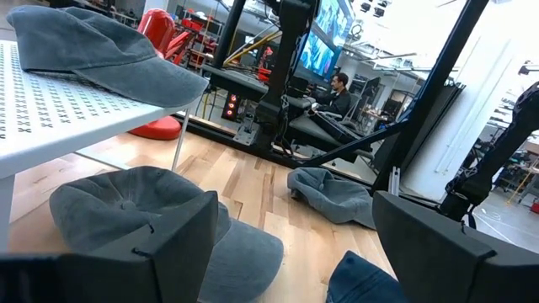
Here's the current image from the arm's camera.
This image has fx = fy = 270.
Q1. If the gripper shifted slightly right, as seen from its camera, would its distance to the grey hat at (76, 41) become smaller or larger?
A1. Larger.

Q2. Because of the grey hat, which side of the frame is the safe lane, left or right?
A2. Right.

